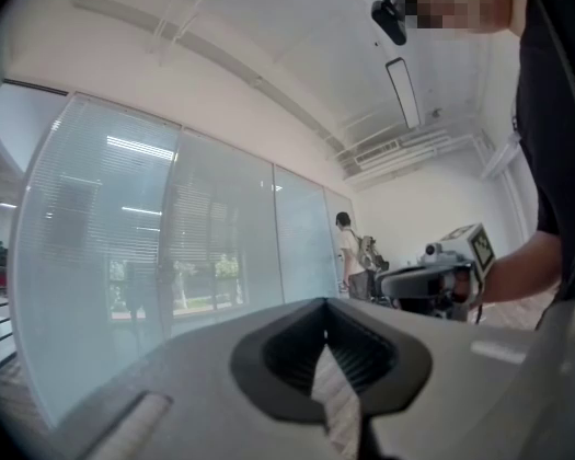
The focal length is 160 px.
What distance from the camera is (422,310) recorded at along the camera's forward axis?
0.166m

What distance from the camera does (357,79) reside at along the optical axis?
5.181 feet

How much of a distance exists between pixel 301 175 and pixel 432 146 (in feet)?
7.268

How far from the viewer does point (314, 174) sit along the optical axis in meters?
2.430

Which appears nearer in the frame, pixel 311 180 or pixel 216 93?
pixel 216 93

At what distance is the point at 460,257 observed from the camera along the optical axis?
0.147 metres

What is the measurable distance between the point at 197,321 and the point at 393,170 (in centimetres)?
348.3

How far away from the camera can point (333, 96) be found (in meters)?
1.918

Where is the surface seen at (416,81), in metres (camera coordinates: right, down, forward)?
(1.466, -1.777, 1.143)

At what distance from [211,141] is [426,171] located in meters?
3.471

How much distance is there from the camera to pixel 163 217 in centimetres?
105.8

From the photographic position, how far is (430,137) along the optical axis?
6.003ft

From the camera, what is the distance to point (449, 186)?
201.6cm

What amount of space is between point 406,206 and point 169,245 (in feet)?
11.303

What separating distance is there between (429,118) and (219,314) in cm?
379.3

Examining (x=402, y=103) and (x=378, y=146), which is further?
(x=378, y=146)

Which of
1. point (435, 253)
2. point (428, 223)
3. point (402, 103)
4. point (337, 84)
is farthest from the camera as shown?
point (428, 223)

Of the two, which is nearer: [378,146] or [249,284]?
[249,284]

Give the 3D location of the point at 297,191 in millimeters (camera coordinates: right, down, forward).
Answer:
(120, -500, 2086)

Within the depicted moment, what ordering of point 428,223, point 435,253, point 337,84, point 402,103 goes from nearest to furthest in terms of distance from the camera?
point 435,253, point 402,103, point 337,84, point 428,223

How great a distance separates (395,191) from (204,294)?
340.6 centimetres

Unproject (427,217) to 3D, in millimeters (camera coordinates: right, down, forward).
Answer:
(2456, -190, 2291)

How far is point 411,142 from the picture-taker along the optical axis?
205.8cm
